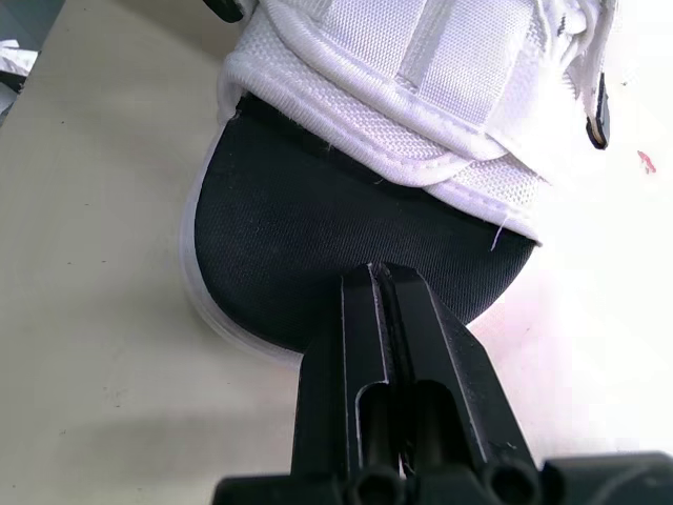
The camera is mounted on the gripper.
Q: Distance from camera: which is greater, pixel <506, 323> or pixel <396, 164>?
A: pixel <506, 323>
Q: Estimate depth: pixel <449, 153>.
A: around 9.9 cm
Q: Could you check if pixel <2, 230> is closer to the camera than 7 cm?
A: no
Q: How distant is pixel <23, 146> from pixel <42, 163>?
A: around 0.7 cm
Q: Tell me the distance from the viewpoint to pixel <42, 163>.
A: around 11.2 cm
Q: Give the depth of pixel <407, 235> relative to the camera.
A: around 10.4 cm
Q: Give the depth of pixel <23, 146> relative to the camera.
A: around 11.2 cm
